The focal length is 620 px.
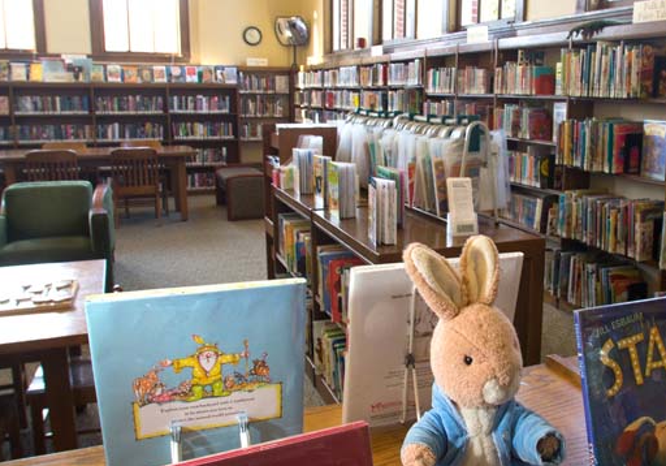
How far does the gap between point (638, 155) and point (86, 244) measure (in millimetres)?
3653

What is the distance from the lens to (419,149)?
2567 millimetres

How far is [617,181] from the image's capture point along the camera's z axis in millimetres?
3723

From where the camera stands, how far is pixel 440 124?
2.62 m

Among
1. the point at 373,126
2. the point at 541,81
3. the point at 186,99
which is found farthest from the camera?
the point at 186,99

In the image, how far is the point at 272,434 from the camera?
1.03 meters

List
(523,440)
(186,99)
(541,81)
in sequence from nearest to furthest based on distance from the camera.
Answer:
(523,440) → (541,81) → (186,99)

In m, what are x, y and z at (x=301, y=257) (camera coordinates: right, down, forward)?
(-0.14, 0.12, 3.22)

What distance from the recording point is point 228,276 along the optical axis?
5.23 m

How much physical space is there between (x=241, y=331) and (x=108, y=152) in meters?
6.72

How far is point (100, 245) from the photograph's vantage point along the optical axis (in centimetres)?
445

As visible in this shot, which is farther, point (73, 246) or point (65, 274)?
point (73, 246)

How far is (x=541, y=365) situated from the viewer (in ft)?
5.02

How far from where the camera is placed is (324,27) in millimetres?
9655

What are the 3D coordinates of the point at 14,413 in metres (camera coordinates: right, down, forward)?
(-1.15, 0.66, 2.56)

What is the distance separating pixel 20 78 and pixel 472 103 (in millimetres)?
6515

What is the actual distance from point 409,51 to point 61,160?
3.79m

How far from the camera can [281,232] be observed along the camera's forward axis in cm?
367

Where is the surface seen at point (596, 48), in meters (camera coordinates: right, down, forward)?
(1.58, -1.11, 3.44)

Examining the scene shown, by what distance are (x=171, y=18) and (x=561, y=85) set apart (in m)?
7.77

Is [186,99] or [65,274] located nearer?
[65,274]

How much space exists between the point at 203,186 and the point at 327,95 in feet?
8.09

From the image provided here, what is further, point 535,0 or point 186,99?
point 186,99
